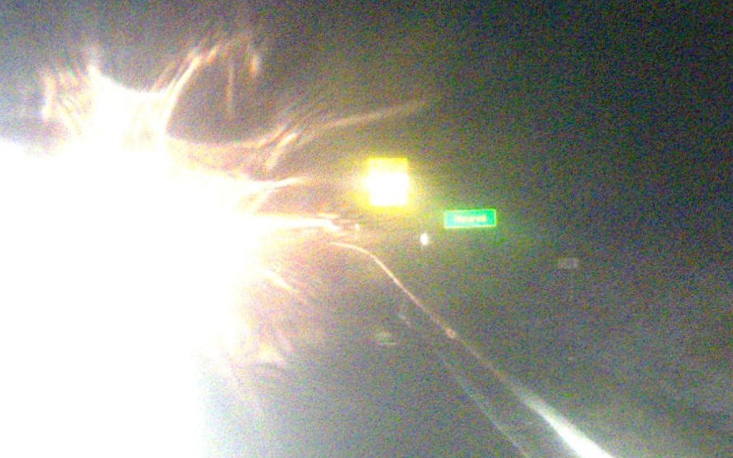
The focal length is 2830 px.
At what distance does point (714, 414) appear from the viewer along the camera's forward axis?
837 inches

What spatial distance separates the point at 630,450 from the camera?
17616mm

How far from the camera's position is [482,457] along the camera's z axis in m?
18.4

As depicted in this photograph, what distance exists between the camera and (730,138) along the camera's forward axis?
17.3 meters

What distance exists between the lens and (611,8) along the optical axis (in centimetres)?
1724

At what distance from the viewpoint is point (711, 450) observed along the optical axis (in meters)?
17.3

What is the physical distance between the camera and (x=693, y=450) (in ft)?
55.1

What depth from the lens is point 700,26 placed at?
17.3 metres

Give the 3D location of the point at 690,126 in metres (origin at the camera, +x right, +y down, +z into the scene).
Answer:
(1.97, -0.62, 17.34)

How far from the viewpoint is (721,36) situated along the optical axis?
56.7ft
